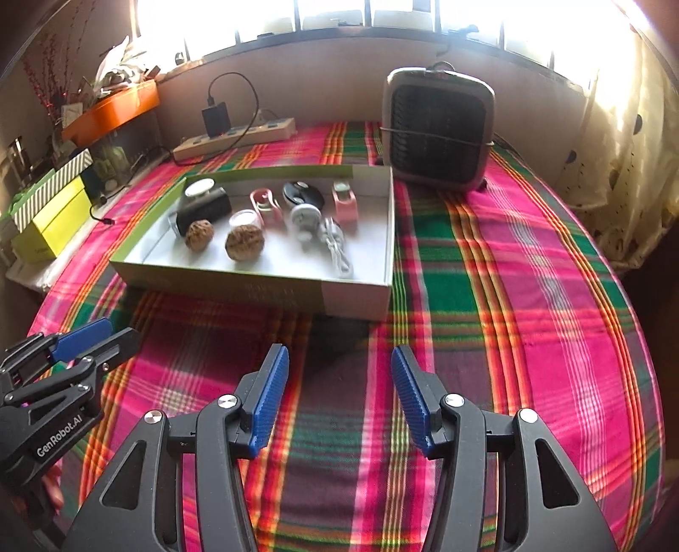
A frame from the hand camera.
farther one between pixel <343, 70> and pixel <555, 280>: pixel <343, 70>
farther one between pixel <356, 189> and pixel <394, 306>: pixel <356, 189>
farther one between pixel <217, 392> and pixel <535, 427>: pixel <217, 392>
